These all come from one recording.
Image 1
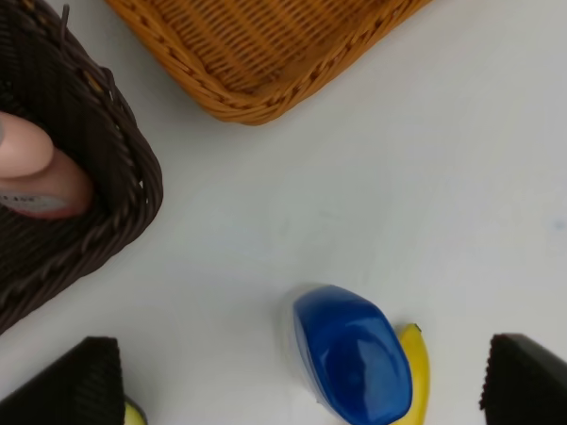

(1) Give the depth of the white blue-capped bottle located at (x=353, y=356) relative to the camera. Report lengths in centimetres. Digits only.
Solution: 21.4
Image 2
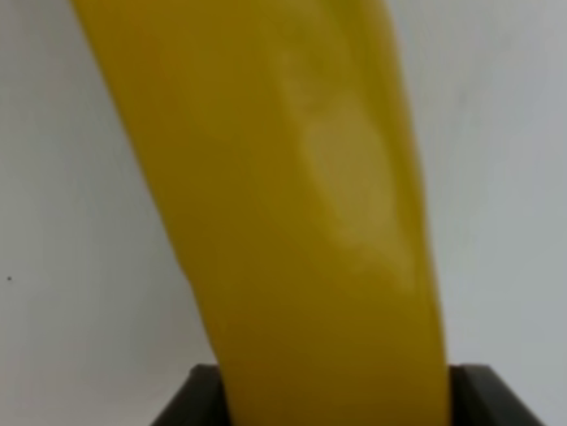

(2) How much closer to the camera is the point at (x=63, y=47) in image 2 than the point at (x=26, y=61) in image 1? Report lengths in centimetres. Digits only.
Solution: 17.7
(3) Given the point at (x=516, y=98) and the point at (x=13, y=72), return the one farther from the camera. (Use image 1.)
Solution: point at (x=516, y=98)
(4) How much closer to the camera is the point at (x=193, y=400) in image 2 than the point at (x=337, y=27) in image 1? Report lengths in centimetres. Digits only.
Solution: 29.2
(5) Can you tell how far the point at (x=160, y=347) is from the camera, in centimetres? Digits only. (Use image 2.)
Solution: 17.5
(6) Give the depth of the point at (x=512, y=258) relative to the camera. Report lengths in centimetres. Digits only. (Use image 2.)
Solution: 17.1
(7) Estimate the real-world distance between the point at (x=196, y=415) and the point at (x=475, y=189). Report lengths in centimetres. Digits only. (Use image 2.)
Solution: 8.6
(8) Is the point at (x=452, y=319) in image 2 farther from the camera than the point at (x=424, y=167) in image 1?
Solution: No
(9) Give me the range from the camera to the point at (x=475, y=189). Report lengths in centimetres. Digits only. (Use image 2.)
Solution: 16.3
